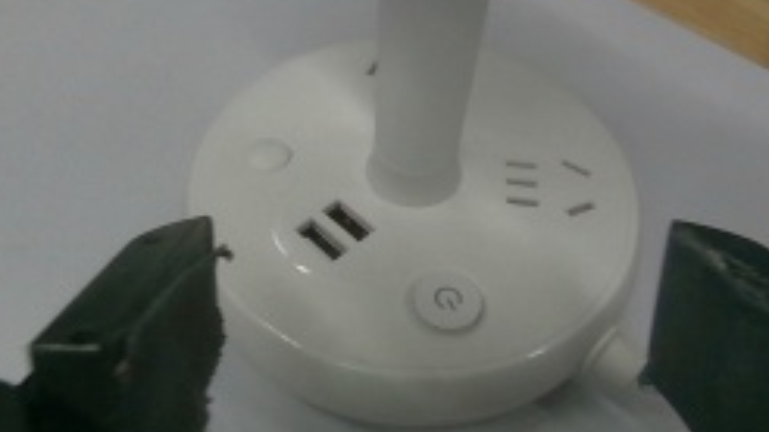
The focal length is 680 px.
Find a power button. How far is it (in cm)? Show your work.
Location: (448, 308)
Edges: (411, 302), (482, 302)
Size in the image = 482 - 411 = 71 px
Physical size ~ 1.6 cm
Depth = focal length * physical size / size in the image = 680 * 1.6 / 71 = 15.3 cm
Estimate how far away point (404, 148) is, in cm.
15.7
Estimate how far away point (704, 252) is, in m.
0.088
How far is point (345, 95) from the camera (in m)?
0.193
